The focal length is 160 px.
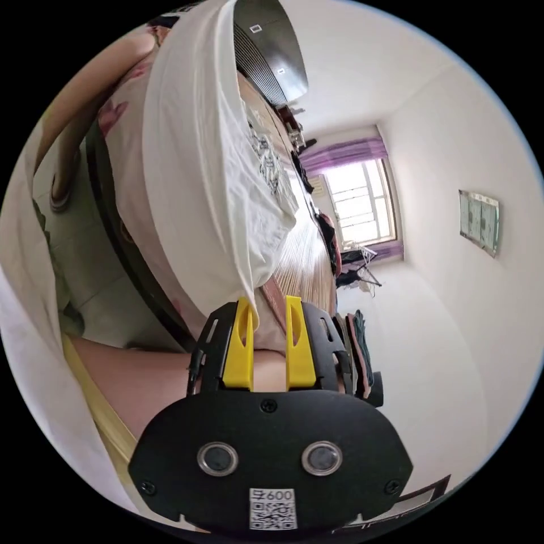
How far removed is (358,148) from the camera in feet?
11.981

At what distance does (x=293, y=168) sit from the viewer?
4.112ft

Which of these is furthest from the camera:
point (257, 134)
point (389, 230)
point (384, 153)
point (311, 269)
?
point (389, 230)

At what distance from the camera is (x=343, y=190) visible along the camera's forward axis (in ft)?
15.696

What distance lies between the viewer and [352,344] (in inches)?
31.52

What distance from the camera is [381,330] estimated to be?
10.525 feet

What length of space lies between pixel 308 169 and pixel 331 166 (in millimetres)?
755

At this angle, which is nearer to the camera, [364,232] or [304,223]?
[304,223]

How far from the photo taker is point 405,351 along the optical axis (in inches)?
96.82

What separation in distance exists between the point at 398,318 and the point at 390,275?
1990mm

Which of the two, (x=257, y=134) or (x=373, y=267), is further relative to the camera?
(x=373, y=267)

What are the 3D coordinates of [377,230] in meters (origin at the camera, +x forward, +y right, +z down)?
(5.192, 4.059, -1.810)

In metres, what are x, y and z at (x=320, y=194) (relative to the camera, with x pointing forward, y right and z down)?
(4.981, 1.689, -2.880)

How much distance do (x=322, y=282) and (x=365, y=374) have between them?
621mm

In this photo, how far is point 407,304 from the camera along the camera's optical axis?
132.77 inches

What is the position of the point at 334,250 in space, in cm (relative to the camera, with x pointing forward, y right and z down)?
(177.8, 73.7, -32.2)

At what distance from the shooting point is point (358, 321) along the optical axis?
2.753ft

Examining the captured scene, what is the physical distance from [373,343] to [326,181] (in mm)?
5065

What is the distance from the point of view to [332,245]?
181.7cm

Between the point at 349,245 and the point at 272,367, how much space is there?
5.818 meters

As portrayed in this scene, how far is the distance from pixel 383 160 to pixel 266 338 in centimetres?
642.8

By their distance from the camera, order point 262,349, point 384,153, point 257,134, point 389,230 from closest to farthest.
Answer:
point 262,349 → point 257,134 → point 384,153 → point 389,230
